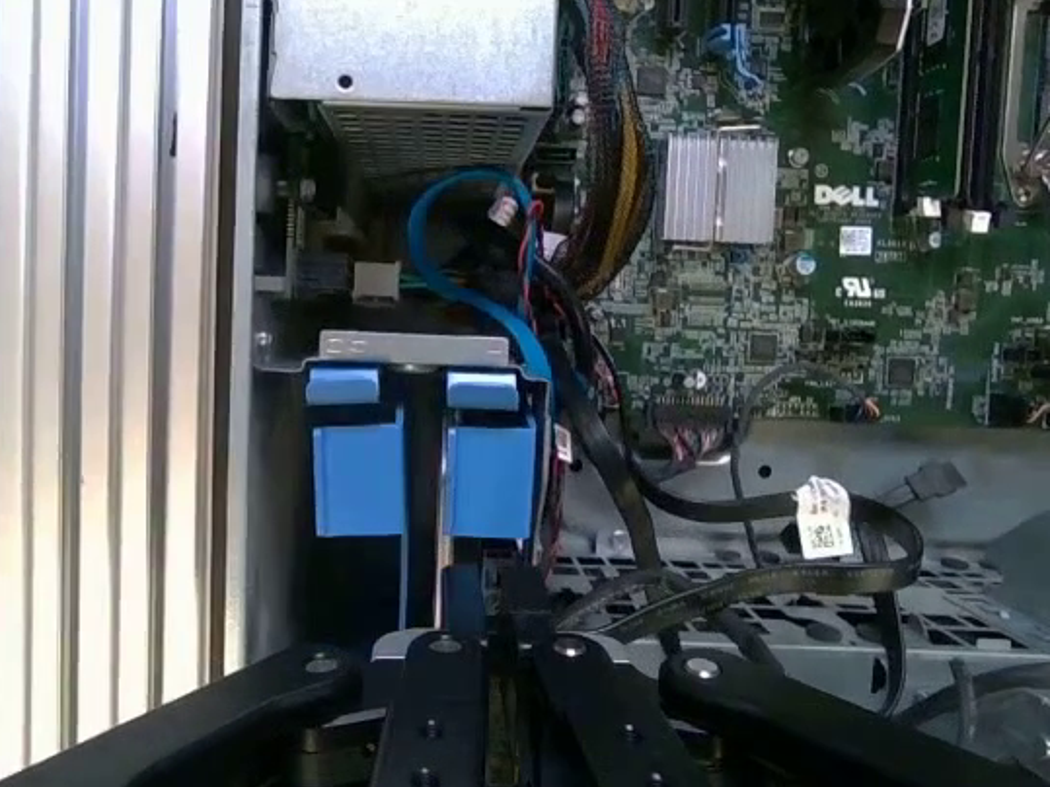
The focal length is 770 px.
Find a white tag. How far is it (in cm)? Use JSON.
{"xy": [823, 515], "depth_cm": 20.3}
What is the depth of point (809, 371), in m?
0.313
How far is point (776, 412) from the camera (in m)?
0.315
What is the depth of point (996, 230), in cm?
30.8
